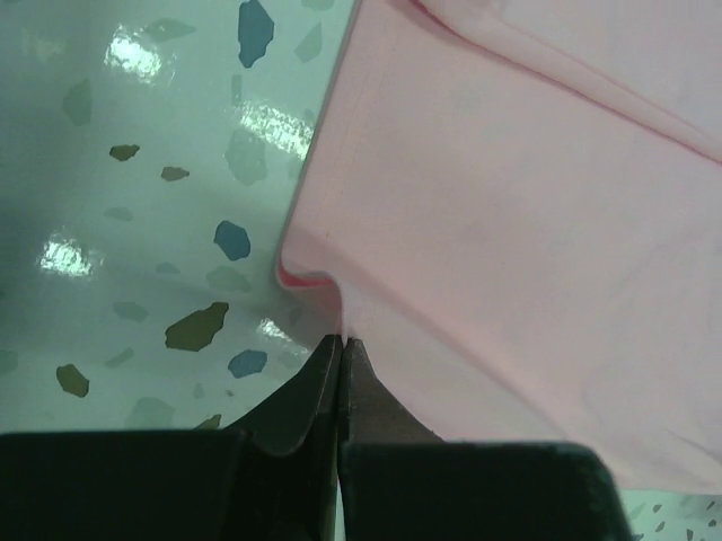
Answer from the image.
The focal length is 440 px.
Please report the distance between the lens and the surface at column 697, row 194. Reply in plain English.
Close to 26.4 centimeters.
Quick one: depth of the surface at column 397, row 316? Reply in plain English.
About 20.2 centimeters.
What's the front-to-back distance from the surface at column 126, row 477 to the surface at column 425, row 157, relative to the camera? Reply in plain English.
15.8 centimeters more distance.
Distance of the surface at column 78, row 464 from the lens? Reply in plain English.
Approximately 3.1 centimeters.
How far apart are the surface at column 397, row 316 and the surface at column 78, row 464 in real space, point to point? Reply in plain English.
approx 17.4 centimeters
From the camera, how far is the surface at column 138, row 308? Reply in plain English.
The camera is 15.9 centimeters from the surface at column 138, row 308.
